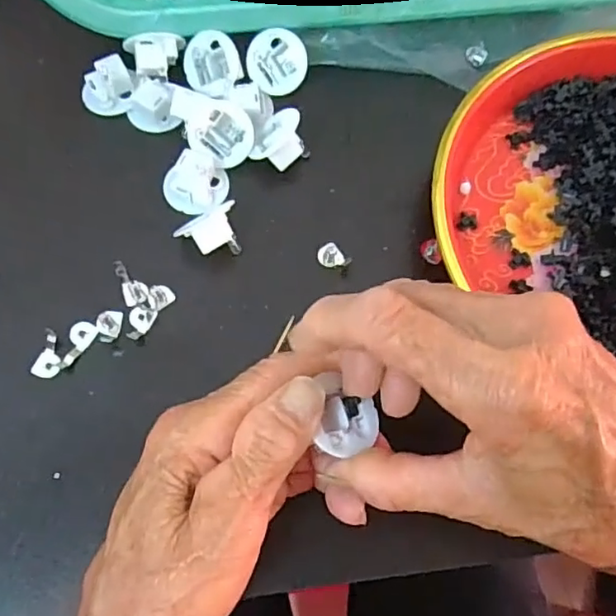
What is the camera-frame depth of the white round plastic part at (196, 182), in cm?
29.9
